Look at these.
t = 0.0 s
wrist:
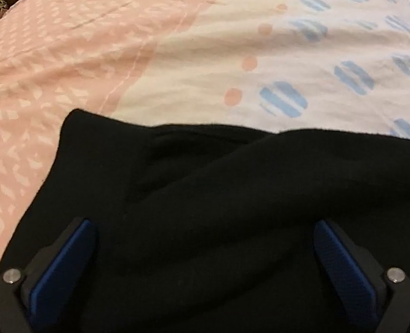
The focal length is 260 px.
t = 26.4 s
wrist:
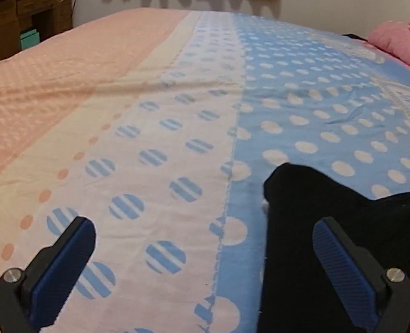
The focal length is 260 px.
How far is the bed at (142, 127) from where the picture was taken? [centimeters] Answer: about 31.5 centimetres
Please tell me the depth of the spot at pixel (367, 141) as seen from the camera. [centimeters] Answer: about 34.5 centimetres
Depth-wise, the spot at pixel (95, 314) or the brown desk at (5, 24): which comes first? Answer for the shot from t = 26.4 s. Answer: the spot at pixel (95, 314)
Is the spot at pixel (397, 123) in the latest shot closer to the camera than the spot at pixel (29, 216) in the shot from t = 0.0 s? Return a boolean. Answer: false
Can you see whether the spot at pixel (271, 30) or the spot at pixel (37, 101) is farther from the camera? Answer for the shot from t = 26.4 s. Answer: the spot at pixel (271, 30)
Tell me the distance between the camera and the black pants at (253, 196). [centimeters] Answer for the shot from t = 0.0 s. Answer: about 10.4 centimetres
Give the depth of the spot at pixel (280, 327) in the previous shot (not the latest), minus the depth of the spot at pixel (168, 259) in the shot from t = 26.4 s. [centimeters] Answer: -10.3 centimetres
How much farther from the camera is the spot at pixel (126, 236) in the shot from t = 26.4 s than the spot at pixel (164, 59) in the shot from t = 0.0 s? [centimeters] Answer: 2.6 centimetres
